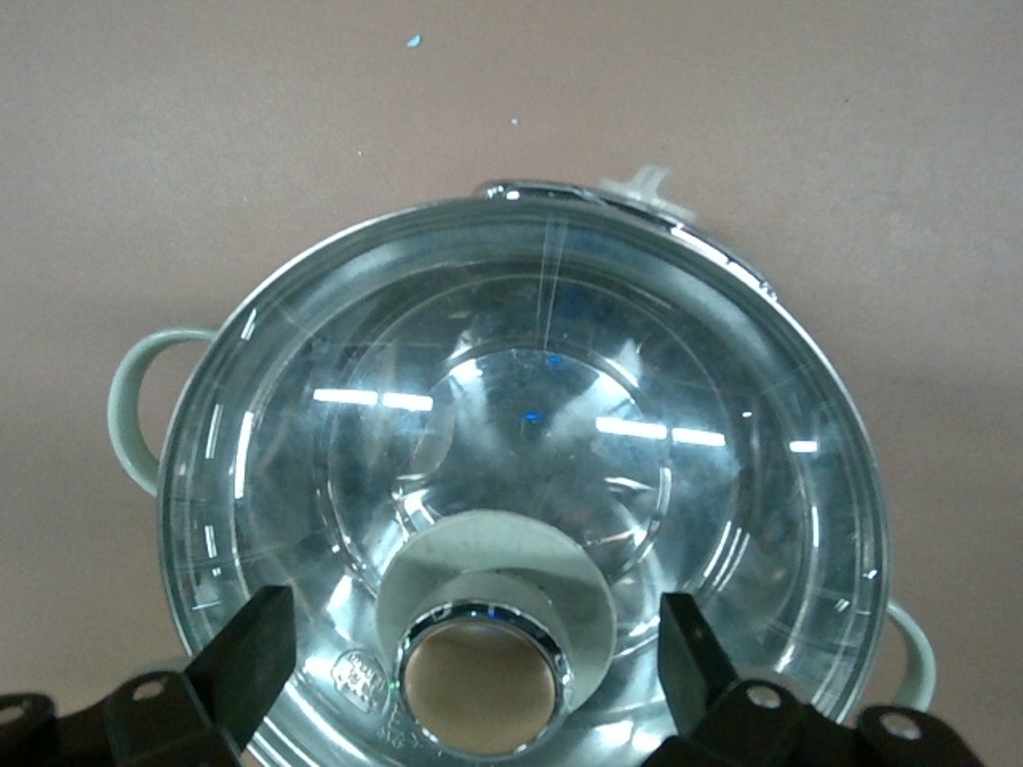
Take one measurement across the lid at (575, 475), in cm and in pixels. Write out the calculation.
True span ≈ 23.3 cm
Opposite edges: (162, 475), (875, 475)
Span in the image = 875 − 162 = 713 px
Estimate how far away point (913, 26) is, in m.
0.275
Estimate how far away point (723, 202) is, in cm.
29.8
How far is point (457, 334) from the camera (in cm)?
25.4
